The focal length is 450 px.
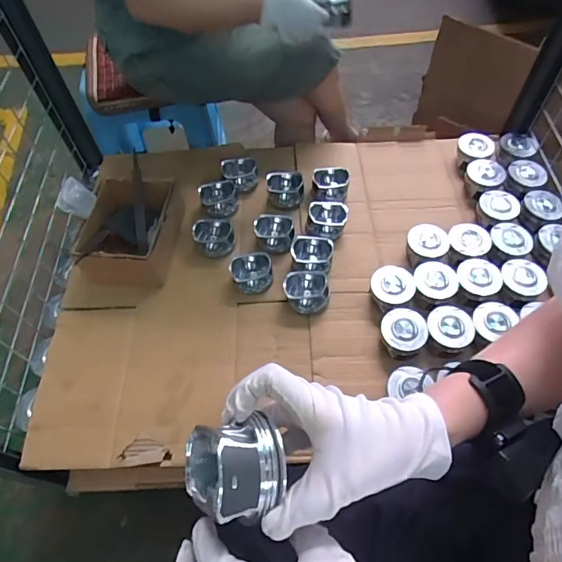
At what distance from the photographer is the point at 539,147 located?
917mm

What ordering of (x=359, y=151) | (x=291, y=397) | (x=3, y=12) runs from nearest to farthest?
1. (x=291, y=397)
2. (x=3, y=12)
3. (x=359, y=151)

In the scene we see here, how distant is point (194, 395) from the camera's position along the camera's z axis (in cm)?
74.3

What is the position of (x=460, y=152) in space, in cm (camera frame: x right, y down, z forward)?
(38.0, -27.1, 95.0)

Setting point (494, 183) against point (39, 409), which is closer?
point (39, 409)

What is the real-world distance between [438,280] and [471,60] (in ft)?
1.946

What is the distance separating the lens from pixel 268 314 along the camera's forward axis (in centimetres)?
80.8

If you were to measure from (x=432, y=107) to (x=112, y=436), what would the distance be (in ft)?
3.502

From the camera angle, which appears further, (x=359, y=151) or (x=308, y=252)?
(x=359, y=151)

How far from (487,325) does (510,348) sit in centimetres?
37.9

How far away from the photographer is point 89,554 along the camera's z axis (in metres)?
0.923

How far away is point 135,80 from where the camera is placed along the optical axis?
908 mm

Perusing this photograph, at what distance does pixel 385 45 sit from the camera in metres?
1.758

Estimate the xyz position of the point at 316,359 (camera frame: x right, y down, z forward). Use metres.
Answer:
(0.060, 0.132, 0.753)

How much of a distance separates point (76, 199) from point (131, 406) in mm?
363

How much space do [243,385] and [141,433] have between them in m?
0.470

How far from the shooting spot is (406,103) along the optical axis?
163.8 centimetres

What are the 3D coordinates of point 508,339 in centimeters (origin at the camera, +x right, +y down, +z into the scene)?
(19.3, 4.9, 38.1)

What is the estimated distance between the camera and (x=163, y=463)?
689 mm

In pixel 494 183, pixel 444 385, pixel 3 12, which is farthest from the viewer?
pixel 494 183

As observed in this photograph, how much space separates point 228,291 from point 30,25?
55.3 cm

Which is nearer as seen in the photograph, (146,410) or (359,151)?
(146,410)

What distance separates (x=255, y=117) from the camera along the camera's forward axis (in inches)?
60.37
